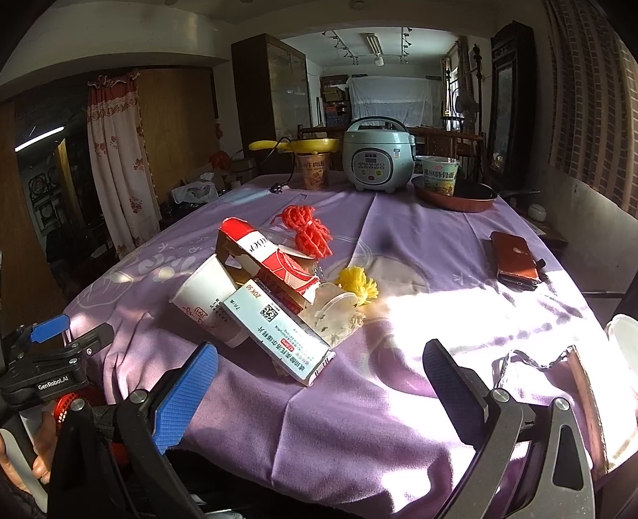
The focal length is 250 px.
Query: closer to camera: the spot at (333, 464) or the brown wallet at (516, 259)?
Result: The spot at (333, 464) is closer to the camera.
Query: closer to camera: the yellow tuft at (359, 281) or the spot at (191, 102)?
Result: The yellow tuft at (359, 281) is closer to the camera.
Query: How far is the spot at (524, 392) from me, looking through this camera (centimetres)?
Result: The spot at (524, 392) sits about 15.6cm away.
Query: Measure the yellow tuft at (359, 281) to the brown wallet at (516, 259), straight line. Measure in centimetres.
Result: Just about 27.7cm.
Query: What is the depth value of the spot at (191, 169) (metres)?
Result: 2.144m, roughly.
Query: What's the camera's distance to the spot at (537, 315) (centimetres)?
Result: The camera is 23.3cm from the spot at (537, 315).
